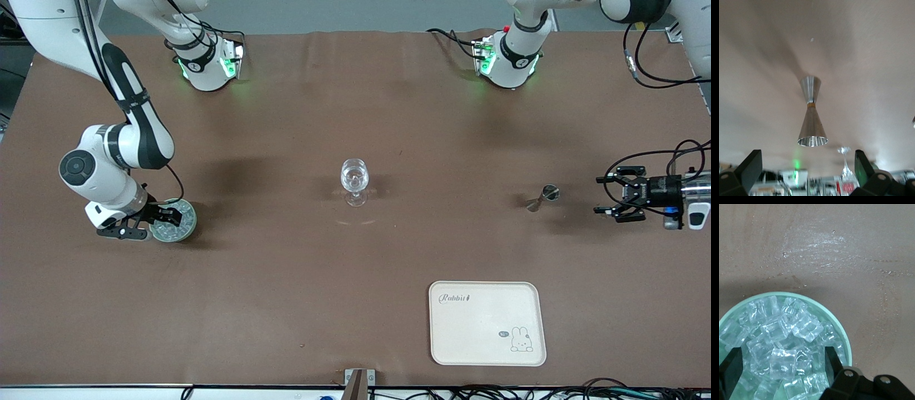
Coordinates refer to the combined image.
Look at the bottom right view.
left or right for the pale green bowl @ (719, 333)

Left.

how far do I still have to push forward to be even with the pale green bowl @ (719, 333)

0.2 in.

